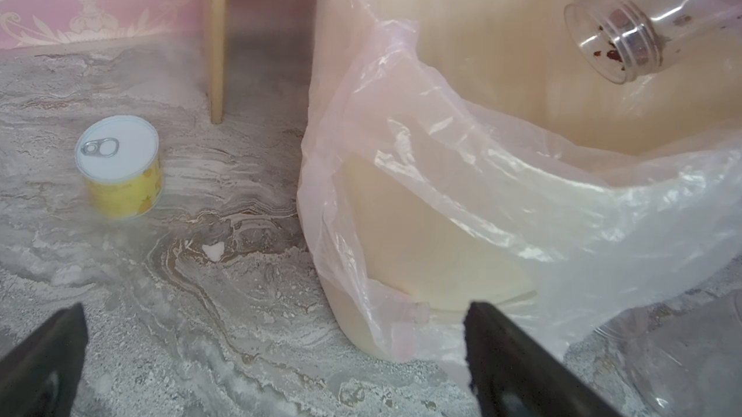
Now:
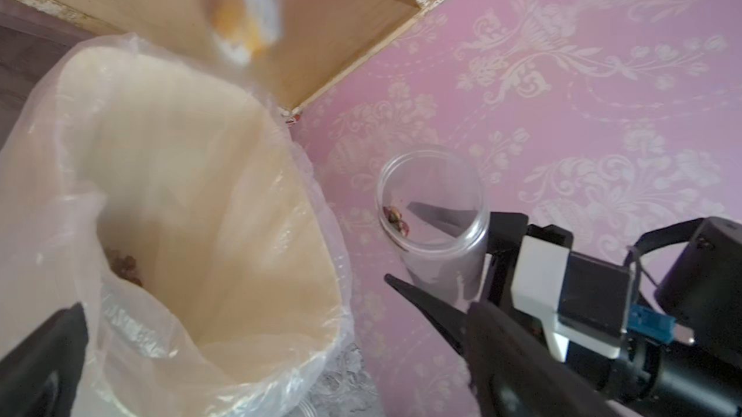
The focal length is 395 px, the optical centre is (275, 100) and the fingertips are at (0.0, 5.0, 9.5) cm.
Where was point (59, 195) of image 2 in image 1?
[377, 24]
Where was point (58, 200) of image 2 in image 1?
[377, 26]
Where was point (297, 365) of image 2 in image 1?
out of view
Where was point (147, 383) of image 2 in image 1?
[543, 157]
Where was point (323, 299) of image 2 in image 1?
out of view
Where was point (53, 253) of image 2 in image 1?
[393, 57]
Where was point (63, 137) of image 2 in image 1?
out of view
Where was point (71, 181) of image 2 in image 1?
[381, 14]
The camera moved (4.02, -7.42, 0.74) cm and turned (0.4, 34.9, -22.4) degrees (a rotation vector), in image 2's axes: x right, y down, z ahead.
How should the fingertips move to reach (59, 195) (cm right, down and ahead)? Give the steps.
In image 1: (377, 24)
Lens distortion: small
Without the rotation = (377, 24) rotated by (-0.4, -34.9, 22.4) degrees = (157, 23)
Shift in y = 23 - 195 = -172 px
Pixels from centre = 23 - 100 = -77 px
Depth = (focal length * move down - pixels from centre * move ahead) / shift = (395 * (-7.42) - (-77) * 0.74) / (-172) = (-2930.9 - (-56.98)) / (-172) = -2873.92 / (-172) = 16.7 cm
Right of the camera: about -9.1 cm
Down from the camera: about 3.8 cm
Offset = (right, down, depth) - fingertips = (-9.1, 3.8, 16.7) - (0.0, 5.0, 9.5) = (-9.1, -1.2, 7.2) cm
If I closed now, would that point be between the fingertips? no
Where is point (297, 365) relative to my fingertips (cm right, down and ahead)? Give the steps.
In image 1: out of view, so can't triangulate
Depth by eye: about 22.5 cm
Right of the camera: about 1.2 cm
Down from the camera: about 14.1 cm
Offset = (right, down, depth) - fingertips = (1.2, 14.1, 22.5) - (0.0, 5.0, 9.5) = (1.2, 9.1, 13.0) cm
If I closed now, would that point be between the fingertips? no
